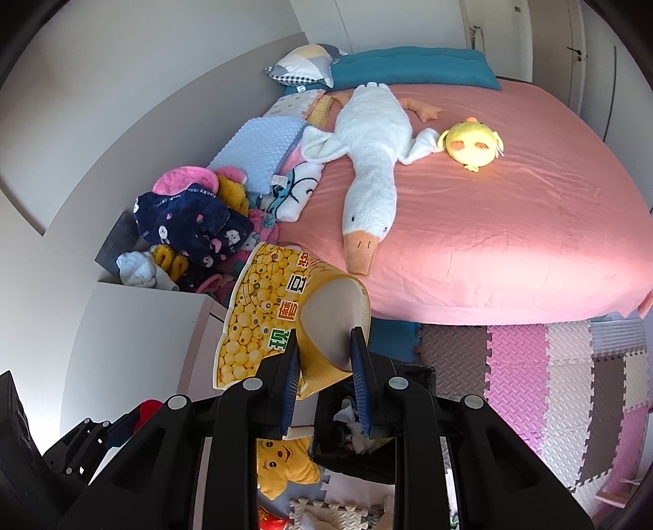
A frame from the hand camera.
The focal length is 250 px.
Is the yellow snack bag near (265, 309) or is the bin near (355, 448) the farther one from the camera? the bin
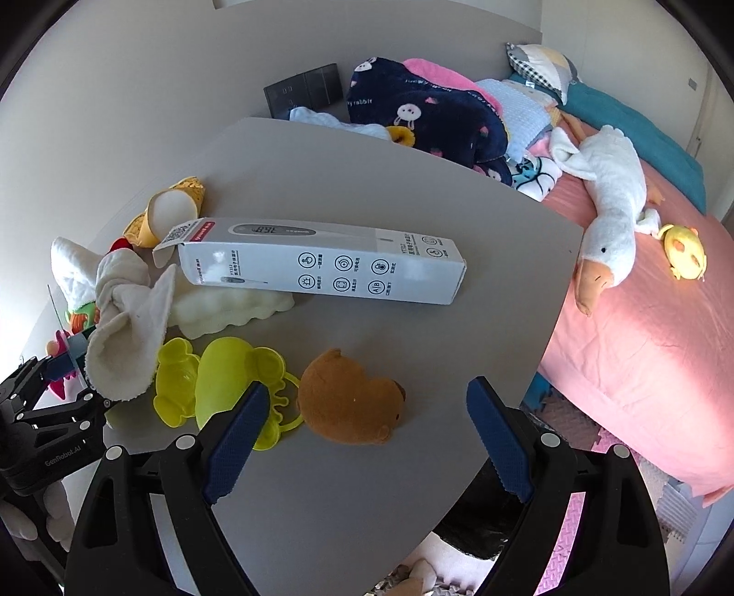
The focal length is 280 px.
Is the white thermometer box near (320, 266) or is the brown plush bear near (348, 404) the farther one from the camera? the white thermometer box
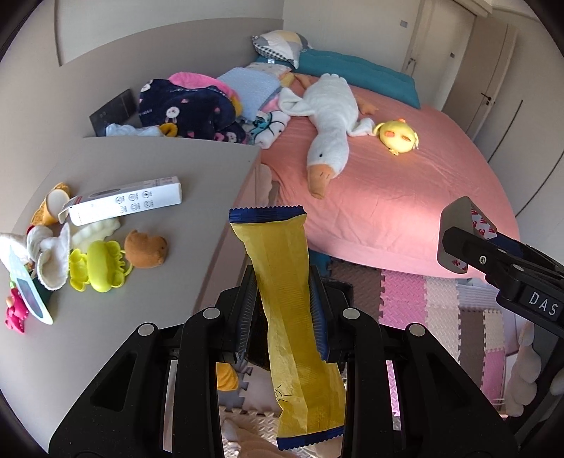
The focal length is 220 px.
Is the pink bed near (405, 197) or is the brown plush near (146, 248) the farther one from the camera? the pink bed
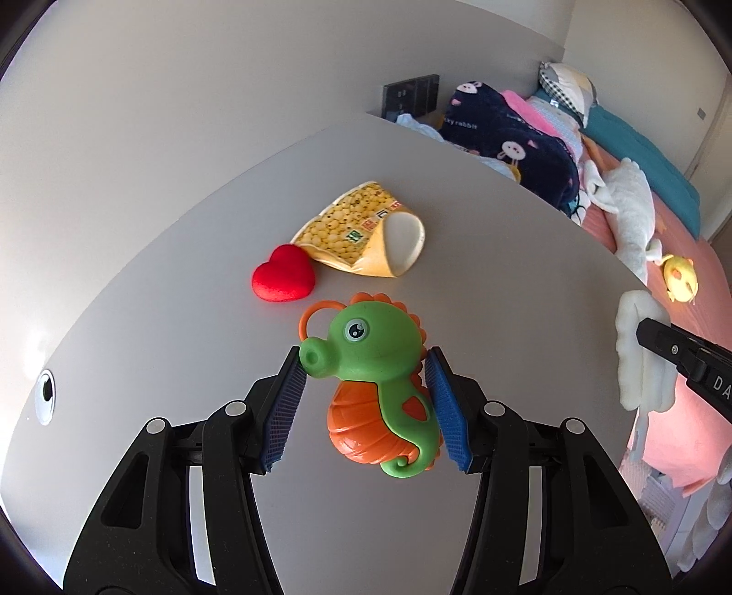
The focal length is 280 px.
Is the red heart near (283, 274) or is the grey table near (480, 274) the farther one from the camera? the grey table
